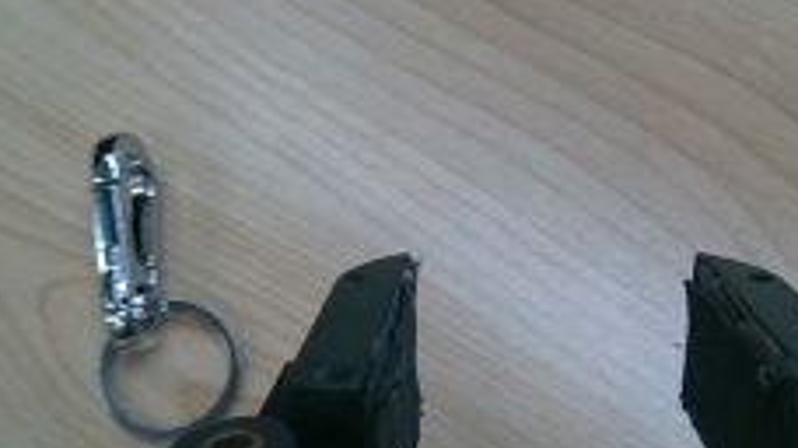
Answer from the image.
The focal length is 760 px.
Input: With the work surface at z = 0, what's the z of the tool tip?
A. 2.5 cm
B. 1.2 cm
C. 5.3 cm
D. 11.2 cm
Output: C
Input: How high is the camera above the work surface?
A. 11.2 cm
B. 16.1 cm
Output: B
